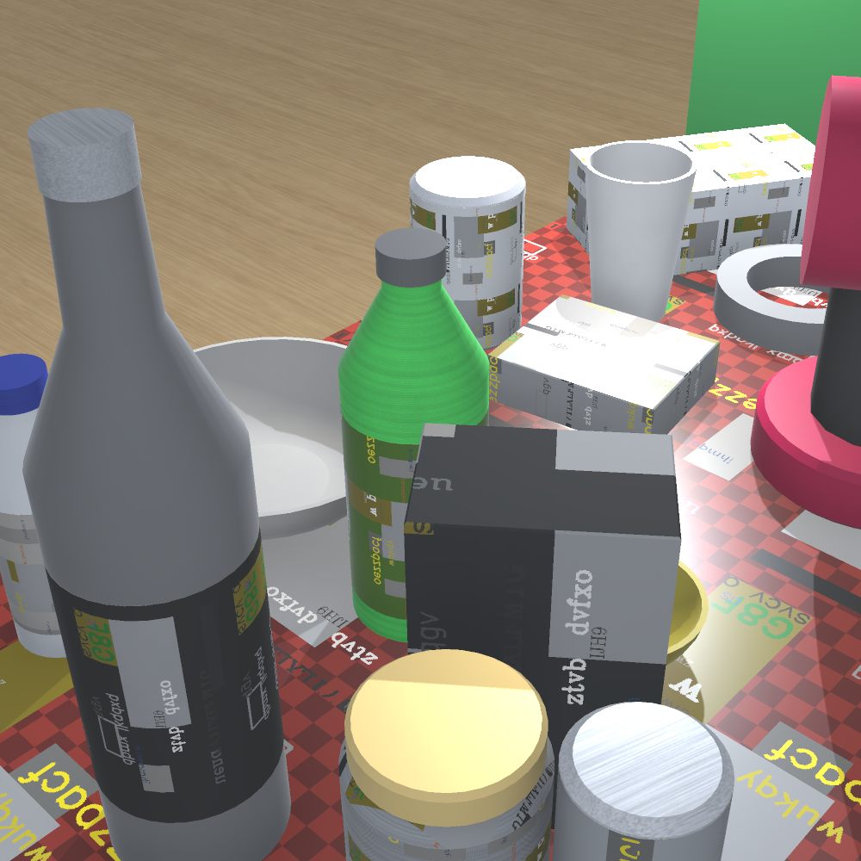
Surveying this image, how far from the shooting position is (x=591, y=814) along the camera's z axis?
0.375 m

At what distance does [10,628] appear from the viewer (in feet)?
2.081

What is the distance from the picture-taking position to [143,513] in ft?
1.325

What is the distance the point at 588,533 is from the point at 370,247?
7.773ft

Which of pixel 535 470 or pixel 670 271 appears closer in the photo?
pixel 535 470

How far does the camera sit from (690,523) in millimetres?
695

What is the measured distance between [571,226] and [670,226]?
0.561ft

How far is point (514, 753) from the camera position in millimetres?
394

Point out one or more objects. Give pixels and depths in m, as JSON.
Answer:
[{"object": "bottle", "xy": [390, 405], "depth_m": 0.545}, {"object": "cup", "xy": [636, 223], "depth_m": 0.819}]

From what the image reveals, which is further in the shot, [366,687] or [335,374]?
[335,374]

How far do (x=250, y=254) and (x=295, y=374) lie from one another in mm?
2021

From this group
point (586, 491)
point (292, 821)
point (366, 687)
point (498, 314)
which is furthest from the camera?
point (498, 314)

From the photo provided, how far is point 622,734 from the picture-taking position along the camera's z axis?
0.396 m

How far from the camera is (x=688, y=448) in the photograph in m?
0.753

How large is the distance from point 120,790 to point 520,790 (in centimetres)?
17.3

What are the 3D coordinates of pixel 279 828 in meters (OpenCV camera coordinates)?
(-0.062, 0.163, 0.524)

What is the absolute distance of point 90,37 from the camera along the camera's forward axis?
4008 millimetres

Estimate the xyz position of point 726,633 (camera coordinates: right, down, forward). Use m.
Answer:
(0.144, 0.099, 0.624)
